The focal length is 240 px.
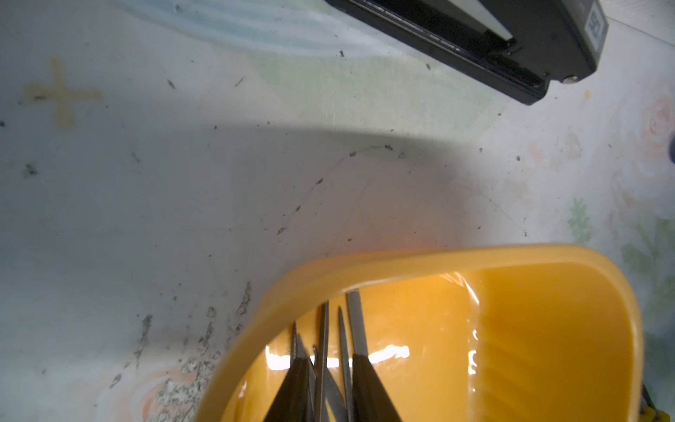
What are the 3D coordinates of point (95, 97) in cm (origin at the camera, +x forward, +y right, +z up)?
(9.6, -9.6, 4.9)

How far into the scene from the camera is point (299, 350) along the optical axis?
4.76 inches

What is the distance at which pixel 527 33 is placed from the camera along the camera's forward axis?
10.8cm

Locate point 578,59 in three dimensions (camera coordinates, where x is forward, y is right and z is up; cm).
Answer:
(11.6, 12.1, 7.6)

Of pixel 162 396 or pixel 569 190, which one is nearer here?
pixel 162 396

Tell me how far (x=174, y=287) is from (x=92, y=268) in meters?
0.032

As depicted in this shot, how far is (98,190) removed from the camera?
9.9cm

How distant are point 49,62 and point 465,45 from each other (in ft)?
0.613

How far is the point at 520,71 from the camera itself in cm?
13.4

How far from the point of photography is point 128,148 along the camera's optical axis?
100mm

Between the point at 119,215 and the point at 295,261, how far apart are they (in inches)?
3.10

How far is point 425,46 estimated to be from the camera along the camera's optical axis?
0.409 ft

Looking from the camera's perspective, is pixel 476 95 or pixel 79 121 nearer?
pixel 79 121

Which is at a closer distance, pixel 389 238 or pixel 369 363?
pixel 369 363

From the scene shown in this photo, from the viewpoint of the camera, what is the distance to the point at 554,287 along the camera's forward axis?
0.107 metres

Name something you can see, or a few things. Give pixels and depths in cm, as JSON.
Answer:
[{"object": "black stapler", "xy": [511, 44], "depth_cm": 11.8}]

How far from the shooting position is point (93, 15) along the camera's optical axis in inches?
3.70

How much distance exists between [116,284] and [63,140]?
5.8cm
